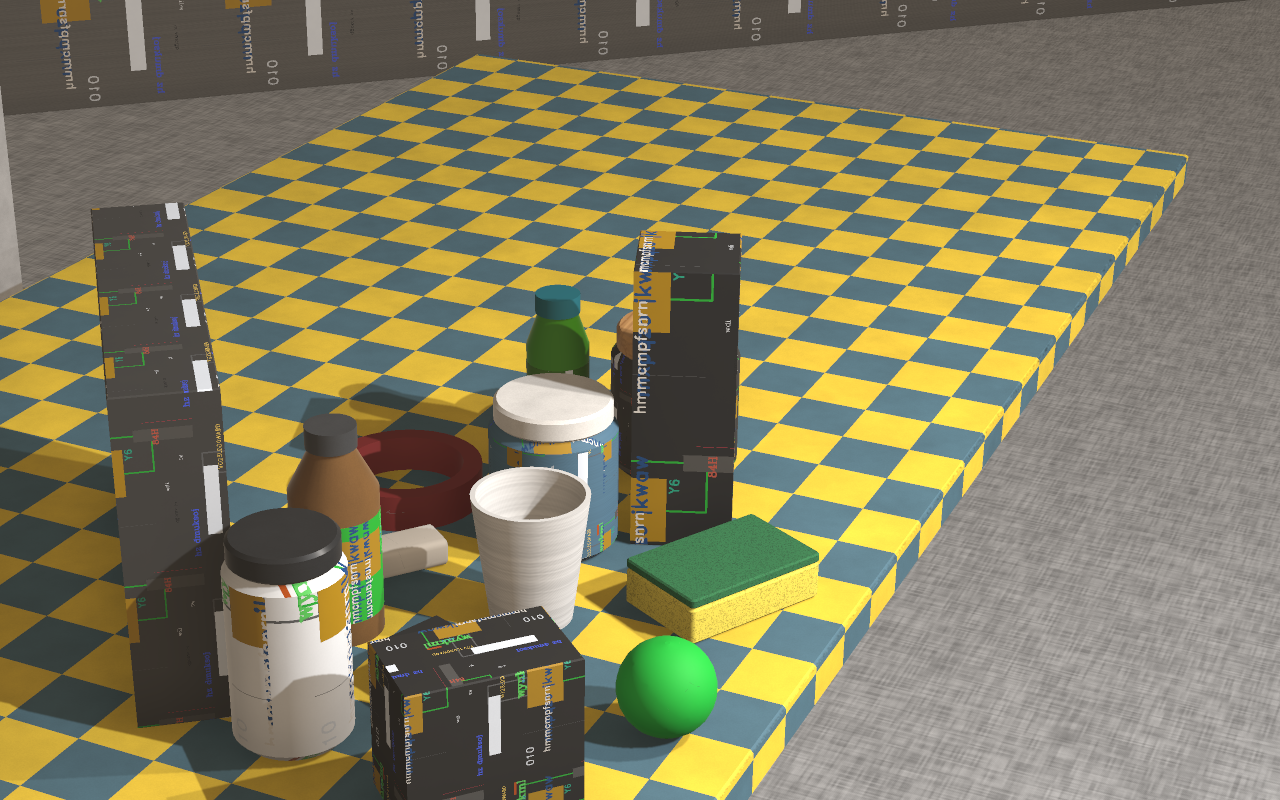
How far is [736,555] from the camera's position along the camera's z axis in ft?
4.333

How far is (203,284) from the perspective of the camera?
178.5 centimetres

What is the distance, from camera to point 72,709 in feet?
3.983

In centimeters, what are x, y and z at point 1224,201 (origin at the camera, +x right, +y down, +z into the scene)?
(107.2, -36.4, 405.7)

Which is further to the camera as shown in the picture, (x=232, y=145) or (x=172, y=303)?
(x=232, y=145)

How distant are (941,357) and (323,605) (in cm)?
67.6

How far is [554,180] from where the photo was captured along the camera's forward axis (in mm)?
2029

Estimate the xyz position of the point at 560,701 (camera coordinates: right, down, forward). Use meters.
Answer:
(-0.040, 0.151, 1.110)

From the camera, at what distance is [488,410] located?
5.163 feet

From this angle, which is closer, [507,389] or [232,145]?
[507,389]

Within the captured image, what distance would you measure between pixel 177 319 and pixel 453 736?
0.290 meters

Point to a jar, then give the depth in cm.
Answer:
(288, 633), 113.2 cm

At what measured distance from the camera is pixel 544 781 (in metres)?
1.125

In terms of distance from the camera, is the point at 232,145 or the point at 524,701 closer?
the point at 524,701

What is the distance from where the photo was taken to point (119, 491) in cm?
113.7

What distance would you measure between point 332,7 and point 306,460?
3.470 metres

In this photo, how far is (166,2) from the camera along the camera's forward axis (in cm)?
445.3

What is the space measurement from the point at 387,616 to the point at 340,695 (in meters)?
0.146
